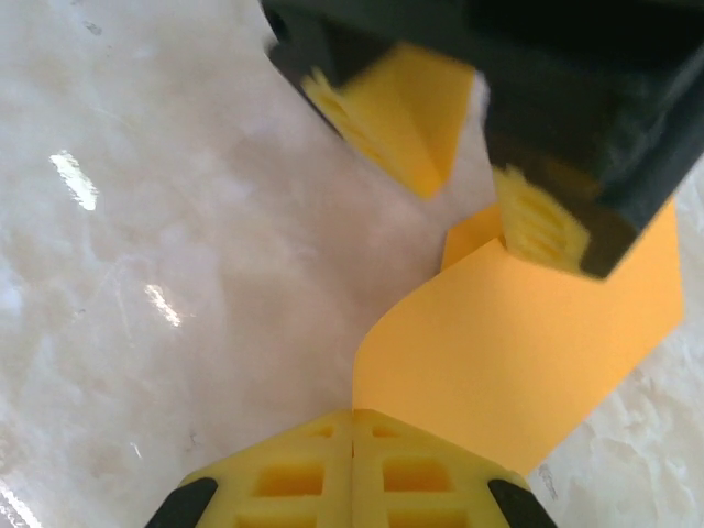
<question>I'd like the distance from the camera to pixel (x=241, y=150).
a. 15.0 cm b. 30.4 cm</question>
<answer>a</answer>
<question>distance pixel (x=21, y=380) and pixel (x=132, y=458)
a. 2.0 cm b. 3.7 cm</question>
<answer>b</answer>
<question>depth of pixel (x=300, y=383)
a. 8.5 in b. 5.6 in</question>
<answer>b</answer>
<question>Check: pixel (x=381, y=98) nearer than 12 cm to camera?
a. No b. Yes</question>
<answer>b</answer>
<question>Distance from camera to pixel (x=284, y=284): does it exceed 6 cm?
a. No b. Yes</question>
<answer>b</answer>
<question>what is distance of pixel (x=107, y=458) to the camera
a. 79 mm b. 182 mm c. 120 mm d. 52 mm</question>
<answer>c</answer>
